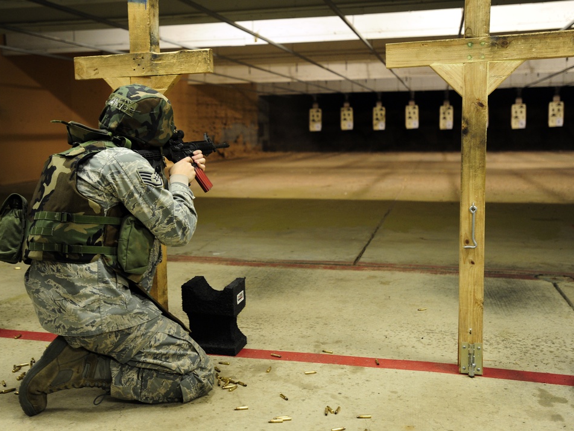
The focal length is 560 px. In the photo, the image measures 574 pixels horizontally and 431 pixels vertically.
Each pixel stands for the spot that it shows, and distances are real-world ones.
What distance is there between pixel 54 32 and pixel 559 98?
14.1m

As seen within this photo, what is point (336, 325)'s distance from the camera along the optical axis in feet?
9.51

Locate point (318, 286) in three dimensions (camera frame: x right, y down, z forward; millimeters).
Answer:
(203, 454, 3595)

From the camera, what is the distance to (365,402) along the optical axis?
2063mm

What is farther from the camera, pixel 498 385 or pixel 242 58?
pixel 242 58

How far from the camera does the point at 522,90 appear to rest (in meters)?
17.3

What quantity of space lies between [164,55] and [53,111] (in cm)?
797

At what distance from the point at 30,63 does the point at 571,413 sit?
9441 millimetres

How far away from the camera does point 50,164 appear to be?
192 centimetres

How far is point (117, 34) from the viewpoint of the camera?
752cm

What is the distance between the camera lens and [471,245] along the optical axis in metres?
2.25

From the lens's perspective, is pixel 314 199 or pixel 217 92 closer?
pixel 314 199

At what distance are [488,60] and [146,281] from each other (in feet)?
5.20

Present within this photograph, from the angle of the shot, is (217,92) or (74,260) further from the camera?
(217,92)

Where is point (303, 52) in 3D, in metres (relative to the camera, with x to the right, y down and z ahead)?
(0.28, -2.75, 9.48)

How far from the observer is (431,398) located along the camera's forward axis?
2.09 meters

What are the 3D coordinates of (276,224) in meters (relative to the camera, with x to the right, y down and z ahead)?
(-0.11, 0.09, 5.82)

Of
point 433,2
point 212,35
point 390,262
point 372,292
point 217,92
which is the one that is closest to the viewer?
point 372,292

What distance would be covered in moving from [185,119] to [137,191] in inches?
452

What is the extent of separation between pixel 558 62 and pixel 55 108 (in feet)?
29.7

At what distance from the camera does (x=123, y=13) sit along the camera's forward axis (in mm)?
5952

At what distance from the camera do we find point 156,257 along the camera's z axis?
223 cm

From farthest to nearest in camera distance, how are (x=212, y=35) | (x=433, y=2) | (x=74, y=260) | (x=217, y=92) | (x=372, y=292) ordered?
(x=217, y=92), (x=212, y=35), (x=433, y=2), (x=372, y=292), (x=74, y=260)
